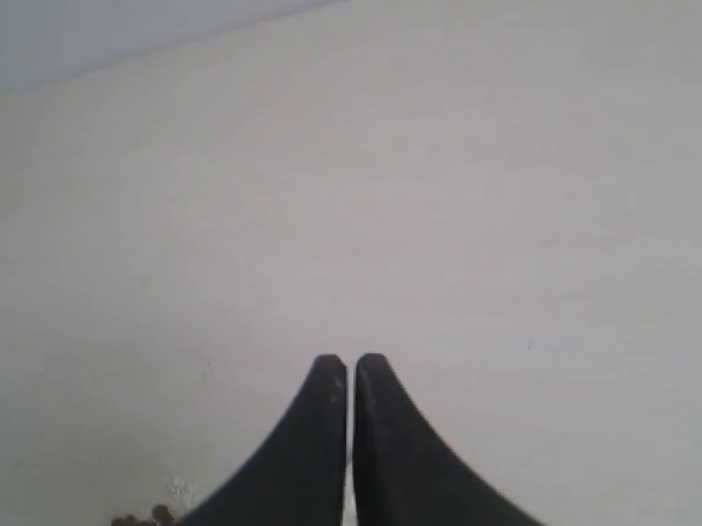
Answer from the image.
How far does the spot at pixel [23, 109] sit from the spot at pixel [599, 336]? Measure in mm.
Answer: About 643 mm.
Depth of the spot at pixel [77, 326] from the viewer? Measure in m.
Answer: 0.462 m or so.
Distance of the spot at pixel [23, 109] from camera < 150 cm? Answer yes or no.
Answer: Yes.
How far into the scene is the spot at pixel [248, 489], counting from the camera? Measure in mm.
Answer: About 74 mm.
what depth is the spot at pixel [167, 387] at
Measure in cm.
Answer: Its depth is about 39.2 cm.
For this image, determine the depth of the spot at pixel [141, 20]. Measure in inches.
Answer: Estimated at 20.2 in.
